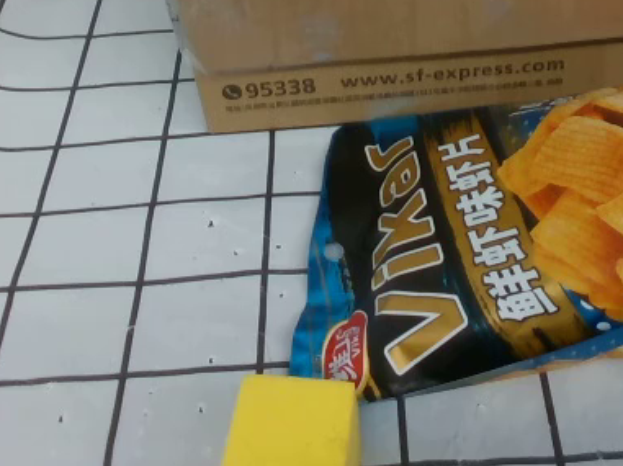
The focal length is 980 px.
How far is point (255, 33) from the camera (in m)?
0.401
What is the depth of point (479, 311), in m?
0.317
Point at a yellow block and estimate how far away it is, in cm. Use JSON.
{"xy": [296, 424], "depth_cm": 29.8}
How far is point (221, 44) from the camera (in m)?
0.406
